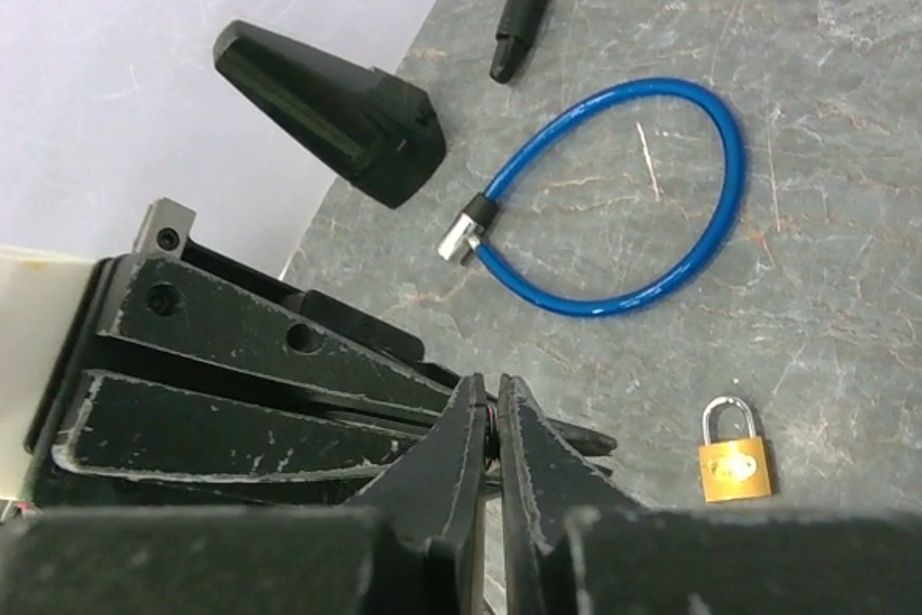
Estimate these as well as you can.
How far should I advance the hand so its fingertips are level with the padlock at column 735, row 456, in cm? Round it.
About 9 centimeters, forward only.
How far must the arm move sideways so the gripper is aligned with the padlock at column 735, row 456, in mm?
Just about 127 millimeters to the right.
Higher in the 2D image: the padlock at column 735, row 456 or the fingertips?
The fingertips are higher in the 2D image.
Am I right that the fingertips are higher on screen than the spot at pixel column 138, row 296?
No.
